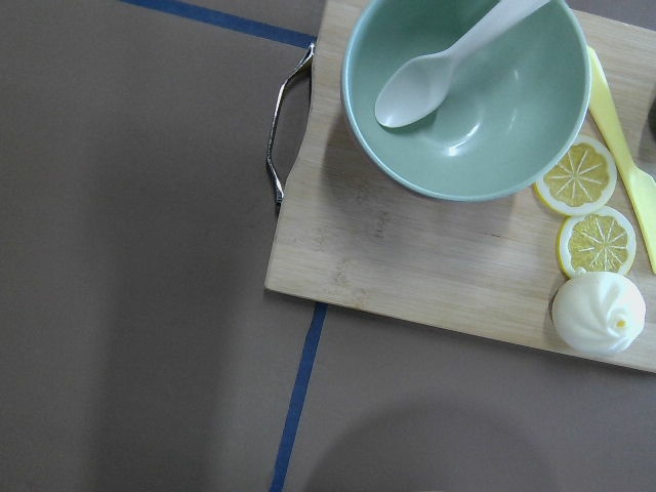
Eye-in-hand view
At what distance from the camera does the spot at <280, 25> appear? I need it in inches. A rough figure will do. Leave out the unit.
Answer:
13
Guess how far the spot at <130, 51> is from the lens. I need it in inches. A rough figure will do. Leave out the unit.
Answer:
13
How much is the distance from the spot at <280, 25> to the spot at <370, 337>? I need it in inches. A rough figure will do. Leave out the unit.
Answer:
9
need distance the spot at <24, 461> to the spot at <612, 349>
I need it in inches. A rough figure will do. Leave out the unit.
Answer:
17
